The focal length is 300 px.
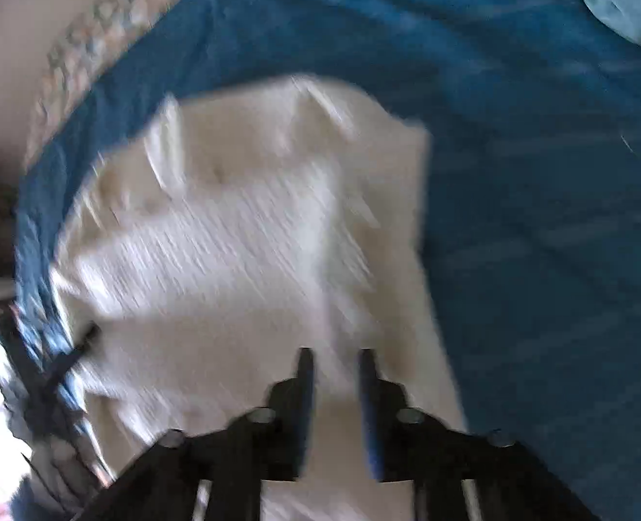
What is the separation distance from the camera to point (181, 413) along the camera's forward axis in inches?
6.25

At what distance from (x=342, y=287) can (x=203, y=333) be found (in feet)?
0.290

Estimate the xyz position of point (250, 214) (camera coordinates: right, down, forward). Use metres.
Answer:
(-0.036, -0.024, 0.151)

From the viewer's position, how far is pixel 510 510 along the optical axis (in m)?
0.038

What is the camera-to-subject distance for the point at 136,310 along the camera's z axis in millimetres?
174

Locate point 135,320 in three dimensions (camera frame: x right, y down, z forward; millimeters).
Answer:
(-128, 39, 175)

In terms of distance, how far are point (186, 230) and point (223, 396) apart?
3.86 inches

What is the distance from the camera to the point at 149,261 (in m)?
0.166

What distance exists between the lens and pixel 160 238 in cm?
16.5

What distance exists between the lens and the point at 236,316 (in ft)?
0.524

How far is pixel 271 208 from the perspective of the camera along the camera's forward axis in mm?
150

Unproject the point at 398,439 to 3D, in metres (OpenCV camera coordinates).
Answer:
(0.020, 0.047, 0.067)

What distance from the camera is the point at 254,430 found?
2.65 inches

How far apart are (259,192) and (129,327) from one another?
0.132 metres

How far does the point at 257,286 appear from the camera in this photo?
0.506 ft
